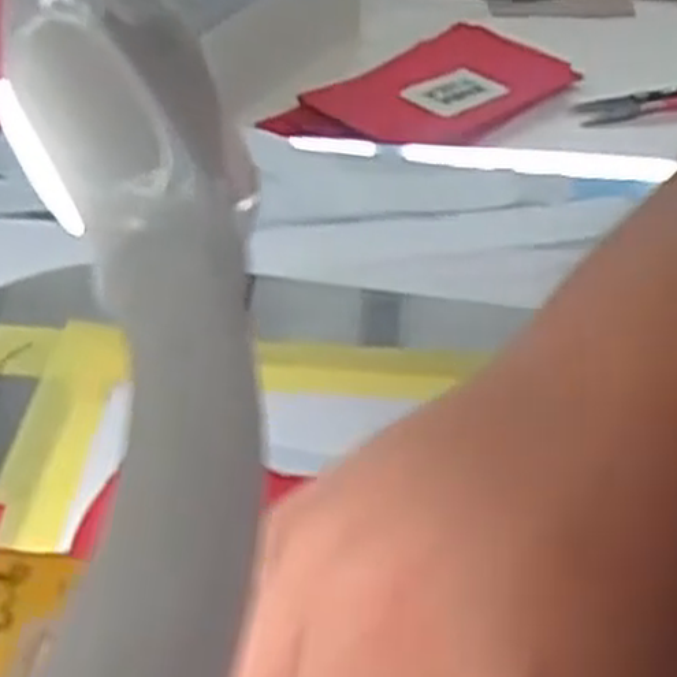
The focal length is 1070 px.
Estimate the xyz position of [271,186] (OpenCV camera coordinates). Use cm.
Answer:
(-2.9, -6.5, 46.2)

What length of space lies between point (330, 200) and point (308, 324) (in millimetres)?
62

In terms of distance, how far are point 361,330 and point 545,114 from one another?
0.20m

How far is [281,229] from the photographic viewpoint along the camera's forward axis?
0.45 meters

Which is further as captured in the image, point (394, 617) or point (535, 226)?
point (535, 226)

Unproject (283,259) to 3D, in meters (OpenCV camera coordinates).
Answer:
(-0.022, -0.032, 0.431)

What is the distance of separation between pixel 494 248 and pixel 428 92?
0.15 metres

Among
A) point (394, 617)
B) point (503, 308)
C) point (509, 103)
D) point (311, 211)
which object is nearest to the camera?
point (394, 617)

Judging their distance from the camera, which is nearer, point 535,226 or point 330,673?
point 330,673

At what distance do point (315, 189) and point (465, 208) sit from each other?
0.215 ft

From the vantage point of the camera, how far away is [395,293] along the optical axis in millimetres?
417

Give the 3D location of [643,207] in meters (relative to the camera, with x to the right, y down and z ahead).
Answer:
(0.088, -0.038, 0.301)

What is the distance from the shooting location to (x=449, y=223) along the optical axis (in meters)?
0.45

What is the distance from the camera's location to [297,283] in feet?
1.38

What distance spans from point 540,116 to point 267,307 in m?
0.21

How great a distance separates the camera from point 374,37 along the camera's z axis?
2.173ft

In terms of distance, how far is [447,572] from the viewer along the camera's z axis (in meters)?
0.19

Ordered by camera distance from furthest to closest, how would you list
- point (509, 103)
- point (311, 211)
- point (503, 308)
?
point (509, 103)
point (311, 211)
point (503, 308)

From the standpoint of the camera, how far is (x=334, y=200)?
45.7 centimetres

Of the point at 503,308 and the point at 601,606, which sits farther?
the point at 503,308

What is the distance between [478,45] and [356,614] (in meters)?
0.47

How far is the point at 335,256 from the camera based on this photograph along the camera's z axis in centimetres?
43.2

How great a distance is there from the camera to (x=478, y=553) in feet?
0.64
